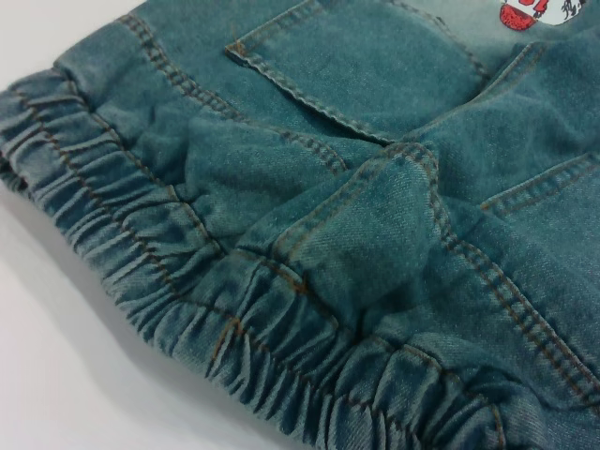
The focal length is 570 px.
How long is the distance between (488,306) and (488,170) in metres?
0.07

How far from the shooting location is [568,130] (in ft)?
0.97

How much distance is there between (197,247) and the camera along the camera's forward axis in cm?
22.4

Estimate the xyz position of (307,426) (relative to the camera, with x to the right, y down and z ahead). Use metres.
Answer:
(0.005, 0.070, 0.202)

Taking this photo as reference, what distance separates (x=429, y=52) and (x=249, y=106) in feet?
0.40

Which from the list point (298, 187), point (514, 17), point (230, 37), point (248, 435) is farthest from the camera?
point (514, 17)

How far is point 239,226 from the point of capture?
23.4 cm

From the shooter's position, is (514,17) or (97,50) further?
(514,17)

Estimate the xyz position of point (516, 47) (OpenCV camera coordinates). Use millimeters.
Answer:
(134, -108, 347)

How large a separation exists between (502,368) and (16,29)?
0.27 metres

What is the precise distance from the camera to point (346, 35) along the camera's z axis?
1.056ft

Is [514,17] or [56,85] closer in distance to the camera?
[56,85]

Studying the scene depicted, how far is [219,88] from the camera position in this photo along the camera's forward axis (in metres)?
0.28

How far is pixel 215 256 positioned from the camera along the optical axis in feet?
0.74

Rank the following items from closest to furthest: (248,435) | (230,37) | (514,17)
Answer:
(248,435), (230,37), (514,17)

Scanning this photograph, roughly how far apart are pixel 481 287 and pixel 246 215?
0.328ft

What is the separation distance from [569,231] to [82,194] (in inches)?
8.53

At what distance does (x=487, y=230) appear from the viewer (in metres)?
0.25

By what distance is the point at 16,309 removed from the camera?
21.3cm

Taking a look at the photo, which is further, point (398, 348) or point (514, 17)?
point (514, 17)

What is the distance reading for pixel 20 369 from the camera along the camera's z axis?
0.20m

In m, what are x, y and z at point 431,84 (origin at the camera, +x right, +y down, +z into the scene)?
(0.075, -0.078, 0.313)

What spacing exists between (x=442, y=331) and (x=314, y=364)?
0.178ft
